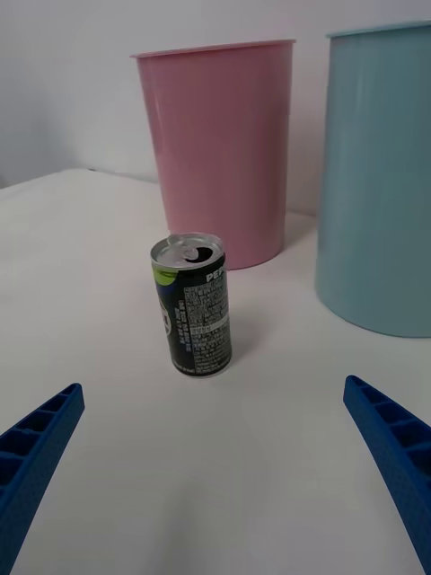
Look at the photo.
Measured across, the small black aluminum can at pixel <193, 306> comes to 4.8cm.
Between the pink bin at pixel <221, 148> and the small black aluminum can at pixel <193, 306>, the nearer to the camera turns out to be the small black aluminum can.
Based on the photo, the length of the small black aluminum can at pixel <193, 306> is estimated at 11.2cm.
